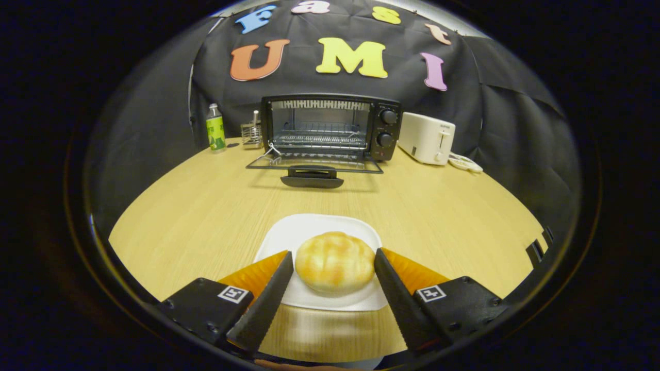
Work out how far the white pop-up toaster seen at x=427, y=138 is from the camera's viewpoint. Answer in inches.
About 16.1 inches from the camera.

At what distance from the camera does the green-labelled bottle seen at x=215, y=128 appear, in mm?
425 millimeters or so.

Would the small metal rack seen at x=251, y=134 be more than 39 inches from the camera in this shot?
No

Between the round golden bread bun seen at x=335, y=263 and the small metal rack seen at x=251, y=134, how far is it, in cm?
Close to 53.3 centimeters.

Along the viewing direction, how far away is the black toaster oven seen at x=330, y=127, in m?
Somewhere near 0.563 meters.

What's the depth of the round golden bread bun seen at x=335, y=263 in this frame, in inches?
Maybe 4.9 inches.

